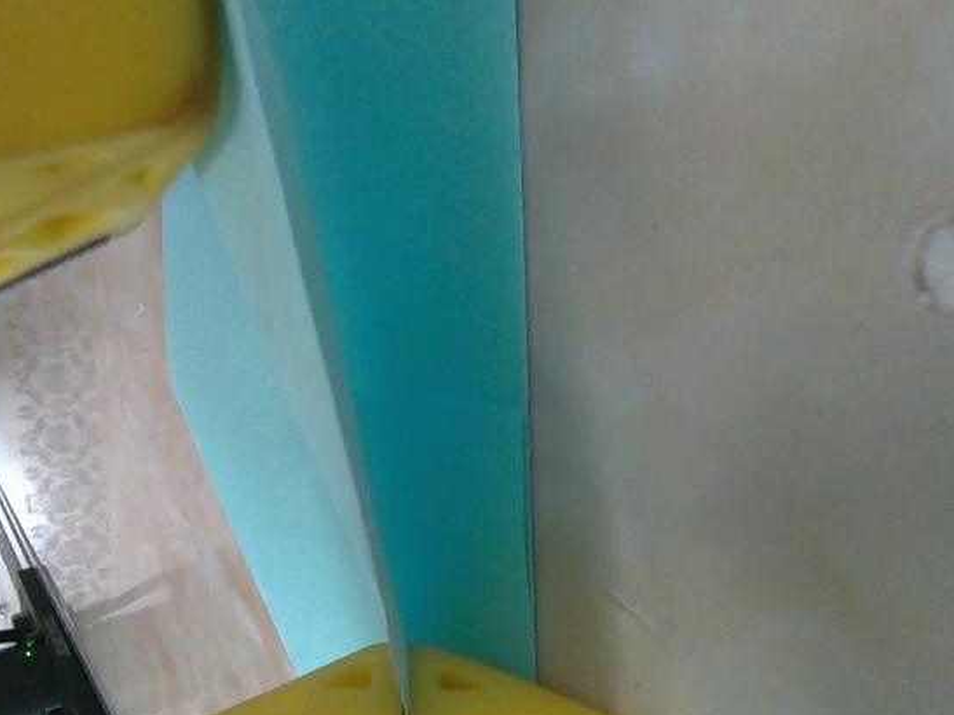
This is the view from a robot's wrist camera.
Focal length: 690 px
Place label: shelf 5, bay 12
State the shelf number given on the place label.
The place label gives shelf 5.

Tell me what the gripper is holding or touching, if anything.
The gripper's fingertips appear to be pinching the edge of a thin, paper-like sheet.

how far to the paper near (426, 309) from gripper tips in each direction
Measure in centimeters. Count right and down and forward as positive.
0.3, -4.8, 1.3

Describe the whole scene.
A close-up view shows folded teal and pale blue paper-like material running down the middle, with yellow parts at the upper left and along the bottom edge. A plain greyish-beige surface fills the right side. At the left is a light, wood-like surface with a grey ornamental pattern and a black device showing a small green light.

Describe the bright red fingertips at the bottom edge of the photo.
The fingertips at the bottom edge are yellow, not red.

